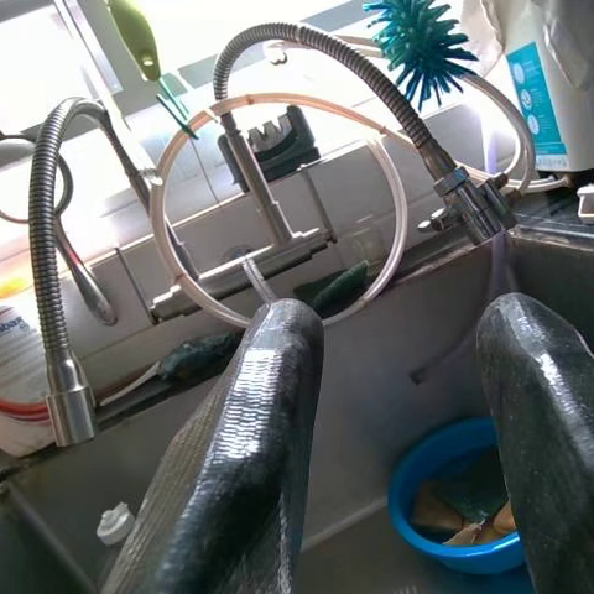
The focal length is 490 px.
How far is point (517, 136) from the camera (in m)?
0.365
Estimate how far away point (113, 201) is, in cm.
48.5
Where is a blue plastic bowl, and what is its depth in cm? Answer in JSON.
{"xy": [465, 439], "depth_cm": 50.8}
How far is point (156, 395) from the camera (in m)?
0.456
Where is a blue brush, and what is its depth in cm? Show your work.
Location: (418, 42)
Edge pixels: (390, 60), (455, 27)
Size in the image = √((455 − 390)² + (60 − 27)²) = 73 px
Physical size ≈ 4.8 cm
Depth = focal length × physical size ÷ size in the image = 490 × 4.8 ÷ 73 = 32.2 cm
